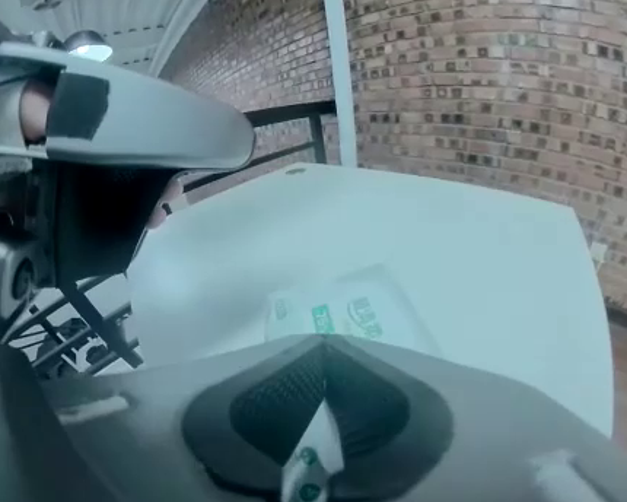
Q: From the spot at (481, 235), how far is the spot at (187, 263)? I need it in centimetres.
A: About 45 centimetres, straight-line.
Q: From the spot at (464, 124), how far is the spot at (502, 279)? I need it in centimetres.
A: About 95 centimetres, straight-line.
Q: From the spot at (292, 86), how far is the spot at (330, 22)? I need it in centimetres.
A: About 62 centimetres, straight-line.
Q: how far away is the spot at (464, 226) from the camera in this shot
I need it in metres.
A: Somewhere near 0.29 metres.
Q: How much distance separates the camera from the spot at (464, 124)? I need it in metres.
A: Close to 0.77 metres.
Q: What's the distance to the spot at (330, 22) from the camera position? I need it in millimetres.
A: Around 738 millimetres.
